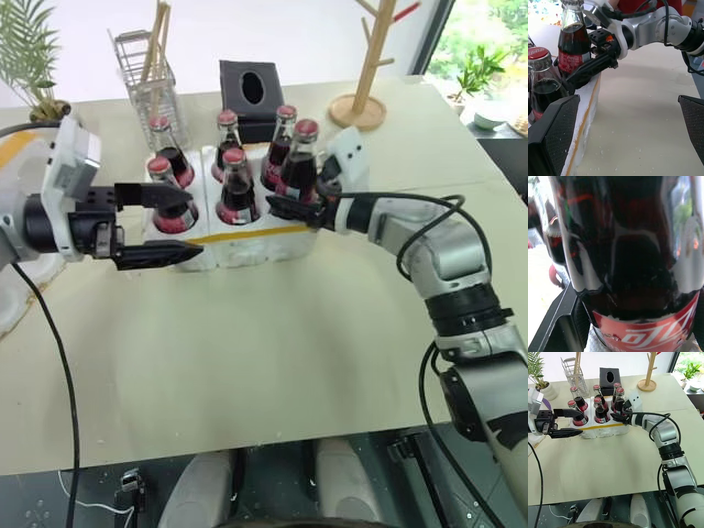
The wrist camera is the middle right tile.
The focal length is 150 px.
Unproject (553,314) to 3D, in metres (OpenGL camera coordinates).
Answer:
(-0.026, -0.021, -0.060)

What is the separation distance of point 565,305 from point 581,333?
0.01 metres

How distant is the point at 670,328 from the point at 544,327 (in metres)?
0.05

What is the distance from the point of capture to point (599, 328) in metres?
0.07

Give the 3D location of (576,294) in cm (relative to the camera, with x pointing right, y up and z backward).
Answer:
(-1.8, -1.4, -6.4)

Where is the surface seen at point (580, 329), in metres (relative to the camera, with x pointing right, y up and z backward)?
(-0.016, -0.030, -0.065)

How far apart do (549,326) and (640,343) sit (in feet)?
0.12

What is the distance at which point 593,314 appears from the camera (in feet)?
0.20

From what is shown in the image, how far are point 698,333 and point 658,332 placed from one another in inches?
0.95

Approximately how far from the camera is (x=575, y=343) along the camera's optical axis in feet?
0.21

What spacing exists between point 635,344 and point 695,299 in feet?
0.10

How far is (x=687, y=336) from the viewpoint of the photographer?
2.63 inches

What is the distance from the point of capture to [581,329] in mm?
66

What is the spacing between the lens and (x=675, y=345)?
65mm

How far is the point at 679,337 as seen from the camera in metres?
0.06

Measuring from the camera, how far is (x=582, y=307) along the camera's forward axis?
6.7cm

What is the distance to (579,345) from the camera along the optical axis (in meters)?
0.07
